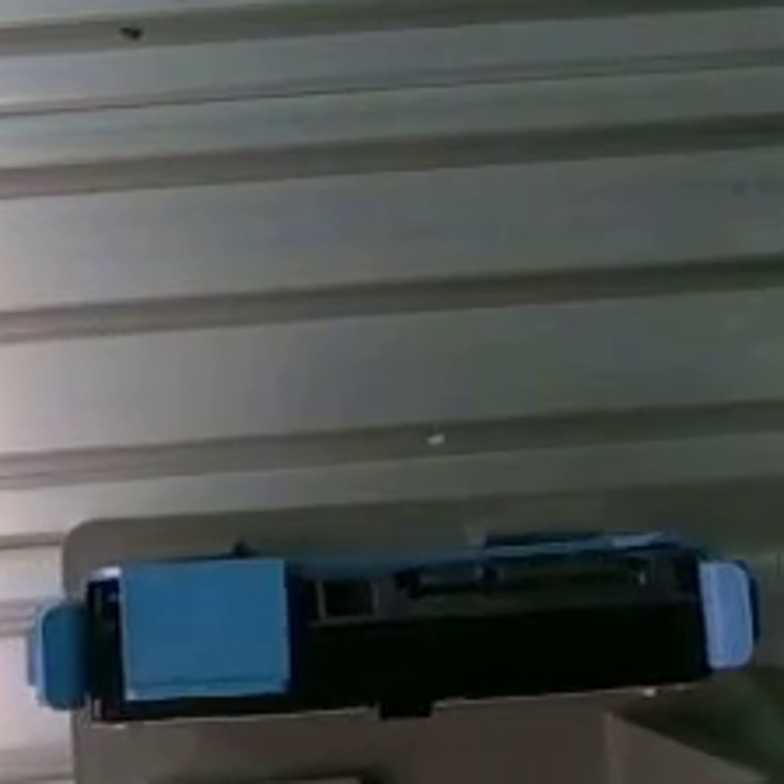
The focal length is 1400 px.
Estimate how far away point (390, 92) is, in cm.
38.4
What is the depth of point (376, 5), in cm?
38.5
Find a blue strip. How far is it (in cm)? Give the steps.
Position in the image: (726, 582)
Endpoints: (728, 561), (728, 666)
Span in pixels = 666 - 561 = 105 px
Physical span ~ 1.6 cm
Distance = focal length * physical span / span in pixels = 1400 * 1.6 / 105 = 21.3 cm
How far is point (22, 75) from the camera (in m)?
0.383
